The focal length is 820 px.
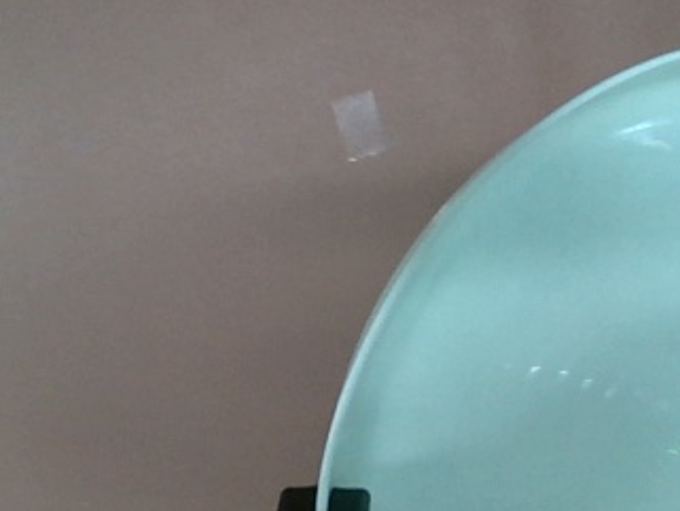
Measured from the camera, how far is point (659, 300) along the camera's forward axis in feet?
0.527

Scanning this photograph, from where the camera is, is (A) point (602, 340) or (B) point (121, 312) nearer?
(A) point (602, 340)

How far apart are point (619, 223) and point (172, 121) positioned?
0.331 metres

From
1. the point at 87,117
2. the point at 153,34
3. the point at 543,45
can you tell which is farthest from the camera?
the point at 87,117

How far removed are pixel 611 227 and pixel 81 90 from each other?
39.0 centimetres

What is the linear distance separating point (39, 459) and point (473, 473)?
48.8 cm

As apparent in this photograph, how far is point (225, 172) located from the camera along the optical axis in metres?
0.432

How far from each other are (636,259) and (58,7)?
0.409 metres

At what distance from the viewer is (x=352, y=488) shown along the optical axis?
0.159 metres

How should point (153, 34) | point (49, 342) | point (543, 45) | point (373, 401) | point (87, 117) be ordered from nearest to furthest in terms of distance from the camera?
point (373, 401) < point (543, 45) < point (153, 34) < point (87, 117) < point (49, 342)

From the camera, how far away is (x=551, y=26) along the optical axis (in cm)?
32.4

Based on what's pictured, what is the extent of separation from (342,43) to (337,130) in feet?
0.133

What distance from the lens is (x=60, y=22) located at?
0.473m

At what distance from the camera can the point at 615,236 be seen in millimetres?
154

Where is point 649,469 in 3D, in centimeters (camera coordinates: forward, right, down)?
(17.3, 6.6, 4.6)

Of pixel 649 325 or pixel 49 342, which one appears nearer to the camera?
pixel 649 325

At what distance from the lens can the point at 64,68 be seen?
480 mm

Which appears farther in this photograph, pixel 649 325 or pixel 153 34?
pixel 153 34

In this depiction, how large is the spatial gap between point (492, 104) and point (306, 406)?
19.0cm

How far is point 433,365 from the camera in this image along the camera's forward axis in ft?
0.505

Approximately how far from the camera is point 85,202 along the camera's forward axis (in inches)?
19.49

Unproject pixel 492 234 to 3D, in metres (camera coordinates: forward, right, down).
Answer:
(0.149, 0.028, -0.004)

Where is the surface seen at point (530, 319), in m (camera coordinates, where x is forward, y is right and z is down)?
(0.156, 0.037, 0.012)
